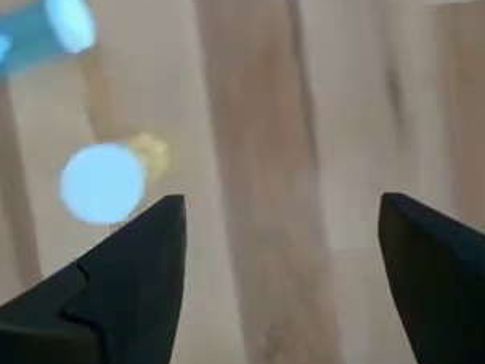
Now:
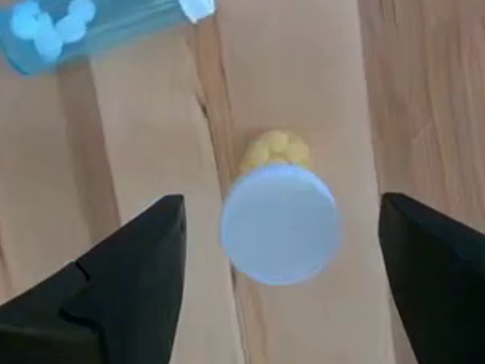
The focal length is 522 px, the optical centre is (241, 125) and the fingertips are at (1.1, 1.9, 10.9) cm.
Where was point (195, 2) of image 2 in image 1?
[74, 37]
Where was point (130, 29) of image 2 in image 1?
[37, 56]
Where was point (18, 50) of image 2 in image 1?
out of view
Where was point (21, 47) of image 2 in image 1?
out of view
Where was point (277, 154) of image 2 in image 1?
[143, 150]
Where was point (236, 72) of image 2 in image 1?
[113, 89]
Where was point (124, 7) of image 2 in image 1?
[32, 40]
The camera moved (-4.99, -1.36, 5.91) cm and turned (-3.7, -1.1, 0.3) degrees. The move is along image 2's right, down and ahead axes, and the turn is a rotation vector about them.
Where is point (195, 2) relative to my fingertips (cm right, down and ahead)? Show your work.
Same point in image 1: (74, 37)
Lens distortion: small
Corrected for the turn = (74, 37) rotated by (3.7, 1.1, -0.3) degrees = (82, 3)
Parallax in x = 82 - 195 = -113 px
Pixels from centre = 82 - 241 = -159 px
Depth = (focal length × move right - pixels from centre × move ahead) / parallax = (522 × (-4.99) - (-159) × 5.91) / (-113) = (-2604.78 - (-939.69)) / (-113) = -1665.09 / (-113) = 14.7 cm
Right of the camera = (x - centre x) × depth / focal length = (195 - 241) × 14.7 / 522 = -1.3 cm
Down from the camera = (y - centre y) × depth / focal length = (2 - 125) × 14.7 / 522 = -3.5 cm
Offset = (right, down, depth) - fingertips = (-1.3, -3.5, 14.7) - (1.1, 1.9, 10.9) = (-2.4, -5.4, 3.8) cm
Between the fingers? no
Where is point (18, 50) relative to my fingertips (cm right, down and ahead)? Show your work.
Same point in image 1: out of view, so can't triangulate
Depth by eye ≈ 15.5 cm
Right of the camera = (x - centre x) × depth / focal length = (18 - 241) × 15.5 / 522 = -6.6 cm
Down from the camera = (y - centre y) × depth / focal length = (50 - 125) × 15.5 / 522 = -2.2 cm
Offset = (right, down, depth) - fingertips = (-6.6, -2.2, 15.5) - (1.1, 1.9, 10.9) = (-7.7, -4.1, 4.6) cm
Between the fingers? no
